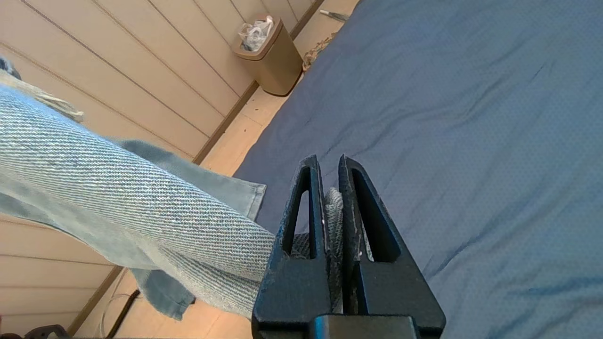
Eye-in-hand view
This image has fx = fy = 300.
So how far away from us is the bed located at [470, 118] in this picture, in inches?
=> 20.7
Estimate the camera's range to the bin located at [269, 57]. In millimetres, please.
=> 1345
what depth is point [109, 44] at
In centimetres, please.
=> 103.2
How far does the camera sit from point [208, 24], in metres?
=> 1.265
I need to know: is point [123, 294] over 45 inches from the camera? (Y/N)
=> Y
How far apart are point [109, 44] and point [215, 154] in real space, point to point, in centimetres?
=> 72.5
